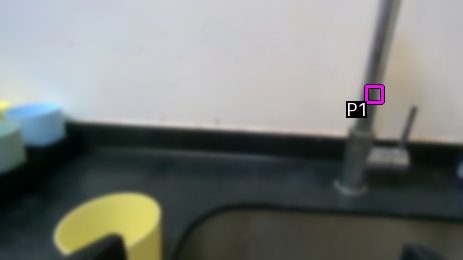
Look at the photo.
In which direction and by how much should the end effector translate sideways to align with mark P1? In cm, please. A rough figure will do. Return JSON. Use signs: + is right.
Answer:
{"right_cm": 12}
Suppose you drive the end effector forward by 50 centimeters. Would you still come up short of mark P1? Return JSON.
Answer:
{"value": false}
